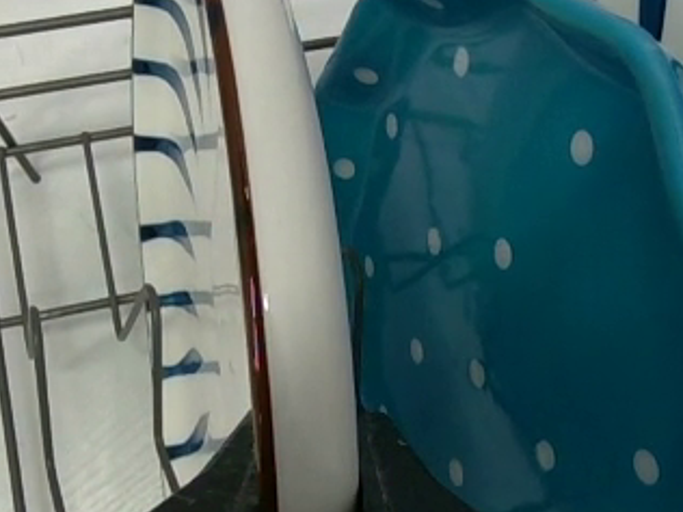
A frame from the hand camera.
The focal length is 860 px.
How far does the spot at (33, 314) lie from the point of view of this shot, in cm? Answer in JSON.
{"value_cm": 30.3}
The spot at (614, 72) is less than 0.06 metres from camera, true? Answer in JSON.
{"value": false}
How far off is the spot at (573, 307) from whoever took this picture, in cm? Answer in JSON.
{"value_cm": 17.4}
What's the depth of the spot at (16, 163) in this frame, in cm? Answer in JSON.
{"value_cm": 32.1}
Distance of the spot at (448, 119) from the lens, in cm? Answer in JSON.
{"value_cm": 21.4}
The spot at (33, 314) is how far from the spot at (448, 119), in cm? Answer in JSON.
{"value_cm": 17.2}
